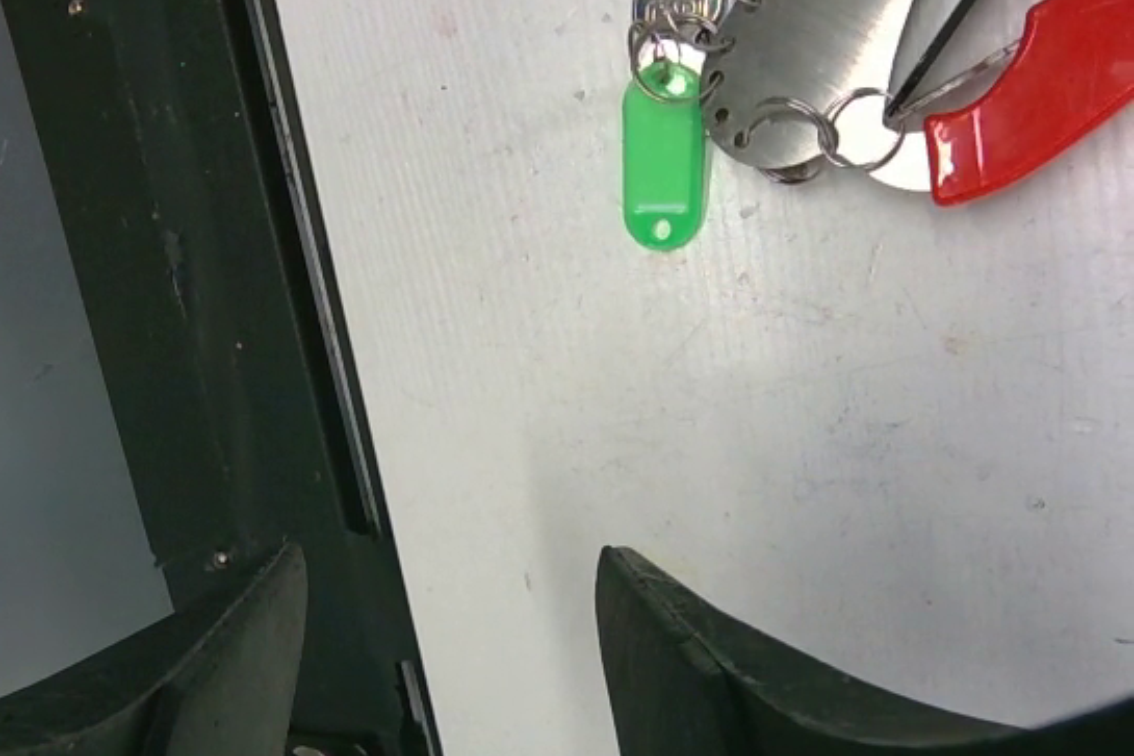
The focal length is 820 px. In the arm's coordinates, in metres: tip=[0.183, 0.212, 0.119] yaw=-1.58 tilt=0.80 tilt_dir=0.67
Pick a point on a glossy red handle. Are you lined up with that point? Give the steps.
Glossy red handle: at (1066, 82)
Spot straight below the gripper: (669, 430)
Error right in the image ≈ 0.082 m
Error up in the image ≈ 0.088 m
Image right, in the arm's axes = (cos(yaw), sin(yaw)) = (cos(-1.58), sin(-1.58)) = (-0.009, -1.000)
Image up, in the arm's axes = (-sin(yaw), cos(yaw)) = (1.000, -0.009)
Move = error right × image right + error up × image up = 0.082 × (-0.009, -1.000) + 0.088 × (1.000, -0.009) = (0.087, -0.083) m
New position = tip + move = (0.183, 0.212) + (0.087, -0.083) = (0.270, 0.129) m
Distance to move = √(0.087² + (-0.083)²) = 0.120 m
Lined up (within 0.02 m)? 0.120 ≥ 0.02, so no
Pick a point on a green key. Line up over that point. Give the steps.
Green key: at (664, 150)
Spot straight below the gripper: (669, 430)
Error right in the image ≈ -0.005 m
Error up in the image ≈ 0.079 m
Image right, in the arm's axes = (cos(yaw), sin(yaw)) = (cos(-1.58), sin(-1.58)) = (-0.009, -1.000)
Image up, in the arm's axes = (-sin(yaw), cos(yaw)) = (1.000, -0.009)
Move = error right × image right + error up × image up = -0.005 × (-0.009, -1.000) + 0.079 × (1.000, -0.009) = (0.079, 0.004) m
New position = tip + move = (0.183, 0.212) + (0.079, 0.004) = (0.262, 0.216) m
Distance to move = √(0.079² + 0.004²) = 0.079 m
Lined up before moving (within 0.02 m)? 0.079 ≥ 0.02, so no
